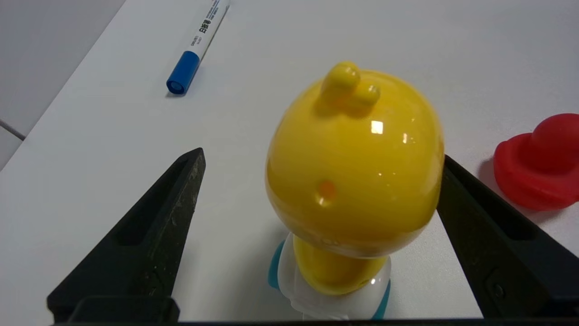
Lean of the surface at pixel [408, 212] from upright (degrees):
31
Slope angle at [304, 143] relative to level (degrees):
40
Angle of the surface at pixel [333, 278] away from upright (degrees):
40
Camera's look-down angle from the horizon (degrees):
56
